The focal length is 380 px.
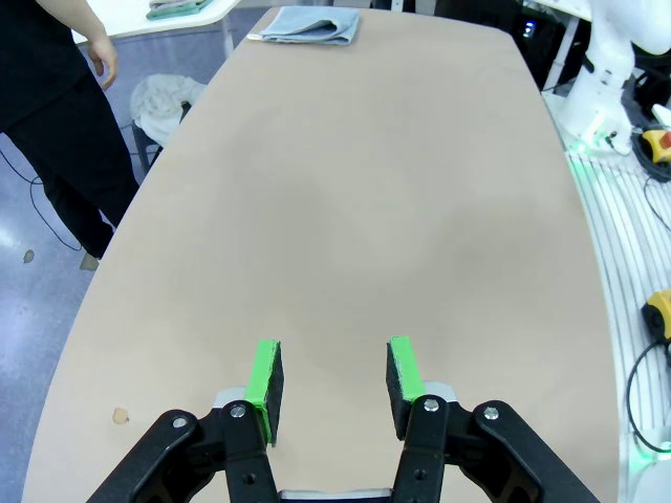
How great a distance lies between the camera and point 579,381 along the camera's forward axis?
318 mm

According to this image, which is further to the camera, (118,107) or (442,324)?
(118,107)

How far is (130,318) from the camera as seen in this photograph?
35.8cm

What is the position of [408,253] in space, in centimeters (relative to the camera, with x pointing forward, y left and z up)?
(40.3, -8.0, 0.6)

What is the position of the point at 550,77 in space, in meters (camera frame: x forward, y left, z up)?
(1.698, -1.201, 1.005)

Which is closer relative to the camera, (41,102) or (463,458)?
(463,458)

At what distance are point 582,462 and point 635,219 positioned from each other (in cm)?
59.2

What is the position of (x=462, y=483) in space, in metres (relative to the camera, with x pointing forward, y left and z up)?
(0.274, -0.110, -0.194)

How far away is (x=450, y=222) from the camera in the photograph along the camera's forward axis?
0.425 metres

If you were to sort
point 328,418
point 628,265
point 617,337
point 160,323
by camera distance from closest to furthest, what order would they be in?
point 328,418 < point 160,323 < point 617,337 < point 628,265

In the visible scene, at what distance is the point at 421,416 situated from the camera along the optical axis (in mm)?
97

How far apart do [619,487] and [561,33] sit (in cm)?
229.1

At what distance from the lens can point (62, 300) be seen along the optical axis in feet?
4.396

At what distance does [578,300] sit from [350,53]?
56.9 cm

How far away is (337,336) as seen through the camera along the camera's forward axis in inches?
13.83

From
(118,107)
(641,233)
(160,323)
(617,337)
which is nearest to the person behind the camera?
(160,323)

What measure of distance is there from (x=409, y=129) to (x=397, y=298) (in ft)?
0.883

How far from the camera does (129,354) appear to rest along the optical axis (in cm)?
33.7

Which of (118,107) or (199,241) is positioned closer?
(199,241)

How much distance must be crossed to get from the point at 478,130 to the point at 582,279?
0.269 meters

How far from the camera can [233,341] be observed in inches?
13.69

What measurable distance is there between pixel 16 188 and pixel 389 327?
2510 mm

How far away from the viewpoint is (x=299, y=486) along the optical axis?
277mm
